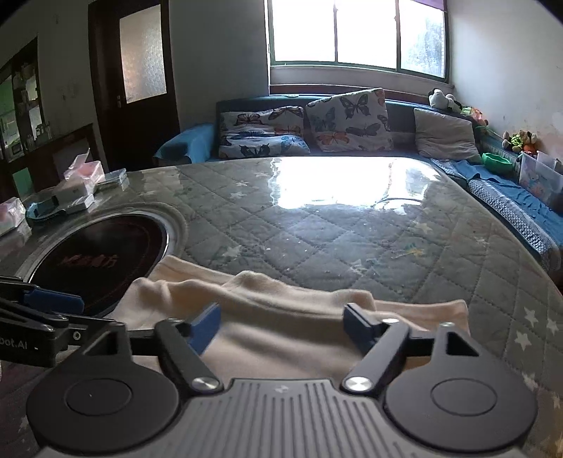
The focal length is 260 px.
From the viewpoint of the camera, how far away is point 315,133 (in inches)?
68.92

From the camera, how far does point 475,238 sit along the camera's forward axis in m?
0.274

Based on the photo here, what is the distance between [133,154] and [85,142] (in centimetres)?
54.5

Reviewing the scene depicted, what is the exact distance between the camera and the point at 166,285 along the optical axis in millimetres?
193

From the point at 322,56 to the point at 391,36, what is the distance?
0.867 m

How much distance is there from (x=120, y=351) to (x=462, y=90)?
3.264 m

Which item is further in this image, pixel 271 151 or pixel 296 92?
pixel 296 92

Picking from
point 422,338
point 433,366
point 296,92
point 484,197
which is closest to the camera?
point 433,366

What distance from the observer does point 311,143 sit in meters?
1.767

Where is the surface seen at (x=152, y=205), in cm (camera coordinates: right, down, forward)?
(-20.9, -6.3, 38.8)

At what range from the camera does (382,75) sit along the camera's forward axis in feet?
7.069

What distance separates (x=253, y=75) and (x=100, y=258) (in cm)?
199.4

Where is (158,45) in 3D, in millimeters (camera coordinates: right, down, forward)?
(-1153, -1866, 1732)

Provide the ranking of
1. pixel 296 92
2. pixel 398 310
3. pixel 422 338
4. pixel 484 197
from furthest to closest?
pixel 296 92
pixel 484 197
pixel 398 310
pixel 422 338

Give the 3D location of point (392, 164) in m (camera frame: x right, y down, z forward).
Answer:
(0.231, -0.165, 0.493)

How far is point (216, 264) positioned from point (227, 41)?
2.115m

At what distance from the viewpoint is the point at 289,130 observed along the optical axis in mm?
1733

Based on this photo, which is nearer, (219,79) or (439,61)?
(219,79)

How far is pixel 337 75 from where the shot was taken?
2180 mm

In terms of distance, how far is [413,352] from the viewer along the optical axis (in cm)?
7.7

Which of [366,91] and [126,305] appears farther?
[366,91]

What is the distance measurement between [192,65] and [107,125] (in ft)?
3.452

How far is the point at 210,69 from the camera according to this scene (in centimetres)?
169.1
